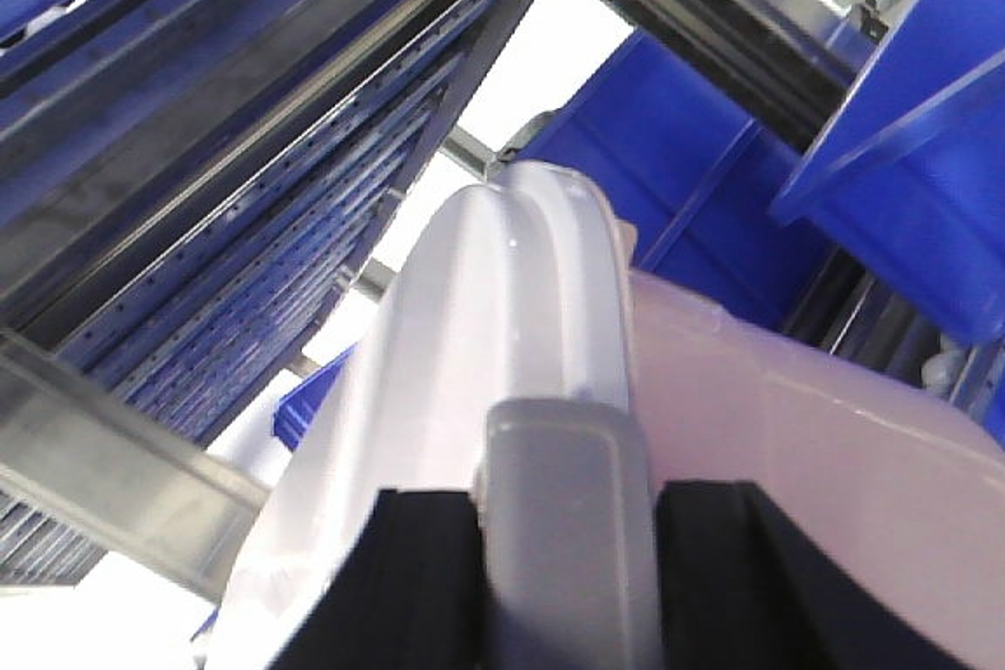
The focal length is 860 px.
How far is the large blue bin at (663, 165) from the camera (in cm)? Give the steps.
True span ≈ 32.1 cm
Edge pixels: (576, 94), (807, 284)
Span in the image = √((807 − 576)² + (284 − 94)²) = 299 px
Distance from the camera = focal length × true span / span in the image = 860 × 32.1 / 299 = 92.3 cm
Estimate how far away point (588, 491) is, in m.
0.096
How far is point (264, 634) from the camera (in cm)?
18.1
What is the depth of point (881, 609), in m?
0.082
